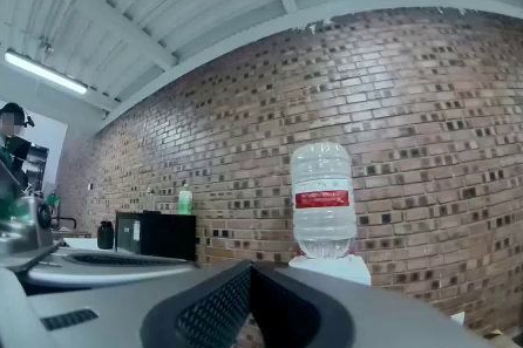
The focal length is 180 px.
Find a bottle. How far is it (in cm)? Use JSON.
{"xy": [321, 199], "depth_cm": 57.6}
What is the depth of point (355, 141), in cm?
83.9
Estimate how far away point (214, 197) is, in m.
1.15
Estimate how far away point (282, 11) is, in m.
1.26
